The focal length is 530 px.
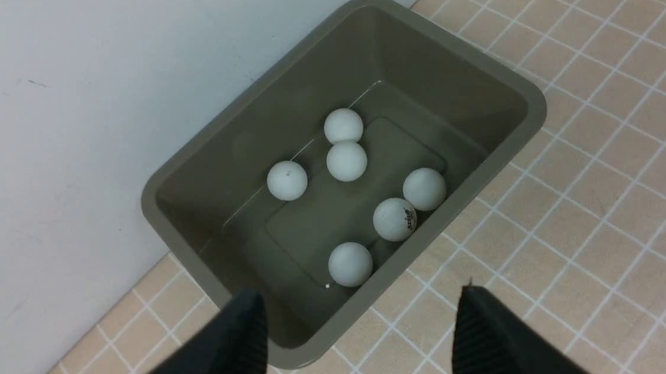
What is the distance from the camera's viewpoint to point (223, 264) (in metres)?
0.48

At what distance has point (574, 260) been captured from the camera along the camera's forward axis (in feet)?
1.46

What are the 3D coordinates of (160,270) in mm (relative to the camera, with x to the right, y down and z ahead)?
(-172, 83, 538)

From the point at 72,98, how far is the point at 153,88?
2.44 inches

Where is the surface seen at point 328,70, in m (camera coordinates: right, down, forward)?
(-0.004, -0.114, 0.519)

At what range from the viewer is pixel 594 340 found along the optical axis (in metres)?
0.41

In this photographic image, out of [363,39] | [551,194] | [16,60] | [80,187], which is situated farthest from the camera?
[363,39]

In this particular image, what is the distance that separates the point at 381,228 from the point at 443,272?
68mm

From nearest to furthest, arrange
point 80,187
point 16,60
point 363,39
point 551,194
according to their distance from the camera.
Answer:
1. point 16,60
2. point 80,187
3. point 551,194
4. point 363,39

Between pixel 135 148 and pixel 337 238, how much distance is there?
0.19 metres

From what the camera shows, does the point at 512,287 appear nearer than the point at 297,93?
Yes

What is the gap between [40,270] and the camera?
1.471 ft

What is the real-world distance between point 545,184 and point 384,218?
15.4 cm

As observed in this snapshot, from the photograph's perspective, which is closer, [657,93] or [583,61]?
[657,93]

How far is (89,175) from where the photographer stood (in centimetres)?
42.6

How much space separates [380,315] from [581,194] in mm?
208

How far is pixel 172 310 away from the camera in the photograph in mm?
515

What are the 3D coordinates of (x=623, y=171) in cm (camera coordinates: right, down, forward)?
(25.8, -1.4, 46.9)

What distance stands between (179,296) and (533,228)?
33.7 centimetres

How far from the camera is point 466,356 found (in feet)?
0.35

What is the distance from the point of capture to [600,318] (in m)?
0.42

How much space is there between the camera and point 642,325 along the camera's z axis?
1.348 feet

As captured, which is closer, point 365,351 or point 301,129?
point 365,351
